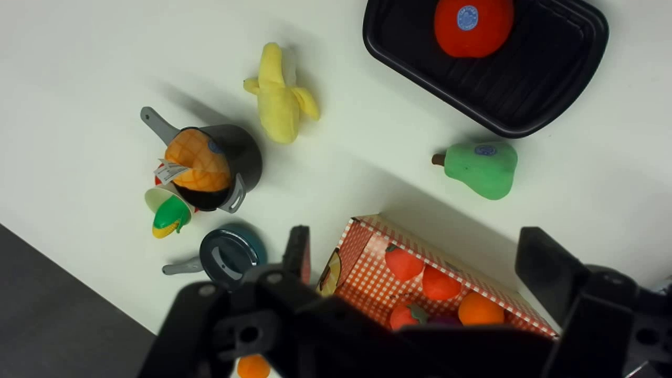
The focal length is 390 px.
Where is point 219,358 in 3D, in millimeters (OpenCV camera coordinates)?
(-33, 47, 107)

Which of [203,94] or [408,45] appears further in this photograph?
[203,94]

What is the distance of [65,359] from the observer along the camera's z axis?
119.6 centimetres

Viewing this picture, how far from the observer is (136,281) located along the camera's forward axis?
0.751 m

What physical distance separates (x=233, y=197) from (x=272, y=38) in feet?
0.735

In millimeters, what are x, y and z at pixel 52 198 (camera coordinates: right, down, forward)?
(-554, 17, 749)

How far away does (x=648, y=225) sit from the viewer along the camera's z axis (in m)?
0.459

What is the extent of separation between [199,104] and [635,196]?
59.2 cm

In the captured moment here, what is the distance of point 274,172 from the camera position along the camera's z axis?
579 millimetres

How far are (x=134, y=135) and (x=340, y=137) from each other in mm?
360

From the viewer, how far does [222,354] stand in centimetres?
11.0

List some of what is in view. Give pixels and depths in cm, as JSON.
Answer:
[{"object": "red-checked basket", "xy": [368, 273], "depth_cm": 57.5}]

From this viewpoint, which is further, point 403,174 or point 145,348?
point 145,348

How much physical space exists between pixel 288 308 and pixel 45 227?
896mm

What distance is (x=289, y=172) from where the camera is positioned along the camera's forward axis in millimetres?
572

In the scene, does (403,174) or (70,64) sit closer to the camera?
(403,174)

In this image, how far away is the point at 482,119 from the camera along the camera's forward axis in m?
0.453

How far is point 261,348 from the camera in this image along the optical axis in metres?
0.118
